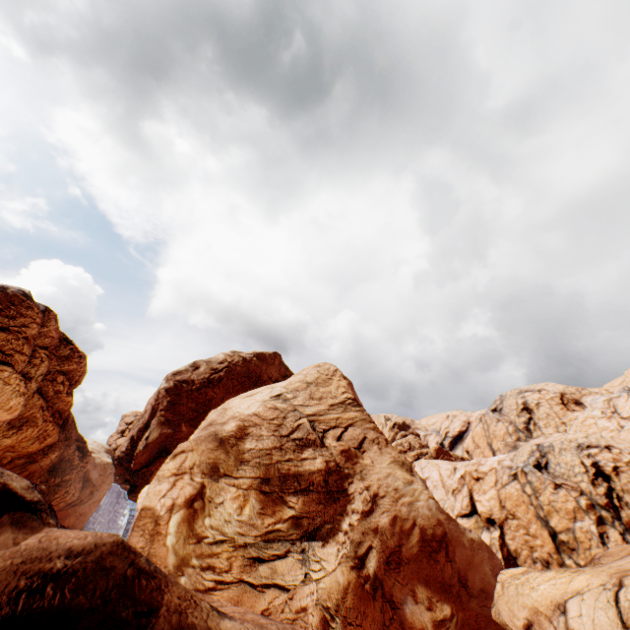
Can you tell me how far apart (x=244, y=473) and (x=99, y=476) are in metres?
25.0

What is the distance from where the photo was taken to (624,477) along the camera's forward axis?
1315 inches

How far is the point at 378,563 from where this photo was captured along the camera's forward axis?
21.1 metres

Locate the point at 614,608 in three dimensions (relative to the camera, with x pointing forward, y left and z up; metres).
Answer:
(10.52, -10.01, -9.82)

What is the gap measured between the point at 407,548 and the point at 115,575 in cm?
2334

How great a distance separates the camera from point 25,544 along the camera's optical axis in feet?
13.9

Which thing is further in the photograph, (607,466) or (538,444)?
(538,444)

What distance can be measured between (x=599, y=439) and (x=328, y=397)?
32735 mm

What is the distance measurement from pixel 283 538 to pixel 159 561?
26.8 feet

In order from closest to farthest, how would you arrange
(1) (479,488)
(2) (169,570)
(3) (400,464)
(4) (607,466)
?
(2) (169,570)
(3) (400,464)
(4) (607,466)
(1) (479,488)

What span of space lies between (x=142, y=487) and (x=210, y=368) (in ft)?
60.5

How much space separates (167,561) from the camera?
68.5 feet

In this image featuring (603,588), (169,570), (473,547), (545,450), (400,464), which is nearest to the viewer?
(603,588)

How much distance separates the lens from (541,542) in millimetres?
34656

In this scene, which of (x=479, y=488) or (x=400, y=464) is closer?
(x=400, y=464)

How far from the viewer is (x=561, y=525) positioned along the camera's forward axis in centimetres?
3366

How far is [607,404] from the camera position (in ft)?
226

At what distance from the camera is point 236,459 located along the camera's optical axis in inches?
1018

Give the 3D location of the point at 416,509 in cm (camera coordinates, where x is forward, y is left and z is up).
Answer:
(2319, -750, -1431)

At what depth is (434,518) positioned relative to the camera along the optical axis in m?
22.9

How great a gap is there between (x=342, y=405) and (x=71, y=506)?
102ft

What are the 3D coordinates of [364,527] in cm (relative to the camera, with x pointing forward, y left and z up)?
(2255, -356, -1518)

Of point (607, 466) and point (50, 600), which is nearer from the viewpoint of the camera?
point (50, 600)
